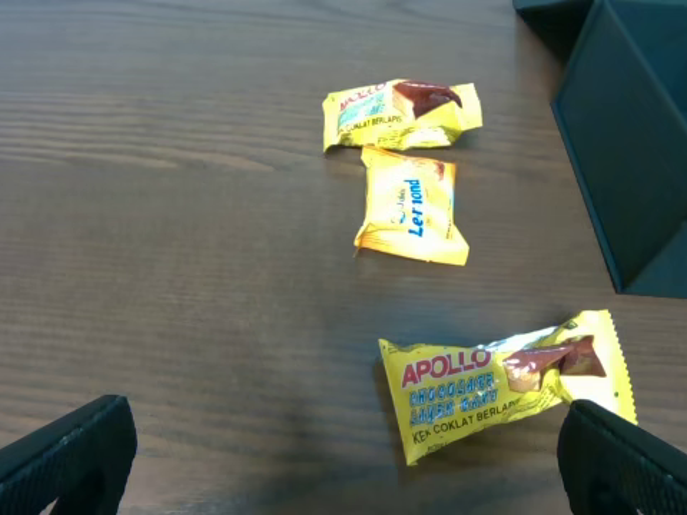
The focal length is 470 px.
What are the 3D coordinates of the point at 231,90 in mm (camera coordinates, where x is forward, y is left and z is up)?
(362, 88, 130)

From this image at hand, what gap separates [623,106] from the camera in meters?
0.258

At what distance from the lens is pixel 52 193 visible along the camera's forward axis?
0.952 feet

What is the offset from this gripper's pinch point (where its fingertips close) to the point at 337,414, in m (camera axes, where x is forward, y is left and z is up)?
(0.113, 0.002, -0.036)

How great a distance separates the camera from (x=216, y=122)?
33.7cm

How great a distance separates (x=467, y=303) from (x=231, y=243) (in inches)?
5.34

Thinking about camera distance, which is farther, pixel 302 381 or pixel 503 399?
pixel 302 381

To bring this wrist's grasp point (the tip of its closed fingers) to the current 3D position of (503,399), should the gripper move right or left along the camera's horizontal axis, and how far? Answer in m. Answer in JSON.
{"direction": "right", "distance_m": 0.065}

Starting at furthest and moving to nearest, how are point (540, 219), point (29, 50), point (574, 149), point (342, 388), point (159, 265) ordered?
point (29, 50), point (574, 149), point (540, 219), point (159, 265), point (342, 388)

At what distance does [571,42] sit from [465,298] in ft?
1.012

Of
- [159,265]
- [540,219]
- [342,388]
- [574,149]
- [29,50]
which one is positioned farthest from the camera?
[29,50]

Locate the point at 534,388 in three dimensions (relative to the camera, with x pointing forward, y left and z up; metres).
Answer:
(0.186, -0.077, -0.053)

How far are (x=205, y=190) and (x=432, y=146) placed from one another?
152 millimetres

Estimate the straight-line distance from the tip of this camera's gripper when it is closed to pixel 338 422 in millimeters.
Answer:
118

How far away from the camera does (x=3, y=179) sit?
0.297 m

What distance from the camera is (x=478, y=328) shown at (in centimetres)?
23.7

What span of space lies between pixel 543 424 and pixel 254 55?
351 millimetres

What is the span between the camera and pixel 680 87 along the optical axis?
34.2cm

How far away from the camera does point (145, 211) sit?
282 millimetres

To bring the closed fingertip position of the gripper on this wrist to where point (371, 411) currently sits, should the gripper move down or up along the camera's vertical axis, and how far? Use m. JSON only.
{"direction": "down", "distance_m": 0.036}

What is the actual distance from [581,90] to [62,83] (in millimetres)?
387

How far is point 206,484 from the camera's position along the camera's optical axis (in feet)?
0.622

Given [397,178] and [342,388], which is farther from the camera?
[397,178]

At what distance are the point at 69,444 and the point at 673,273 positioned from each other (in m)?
0.263

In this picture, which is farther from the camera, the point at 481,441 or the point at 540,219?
the point at 540,219

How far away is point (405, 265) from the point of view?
0.260 m

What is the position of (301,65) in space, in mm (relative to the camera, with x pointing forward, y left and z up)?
(386, 35, 160)
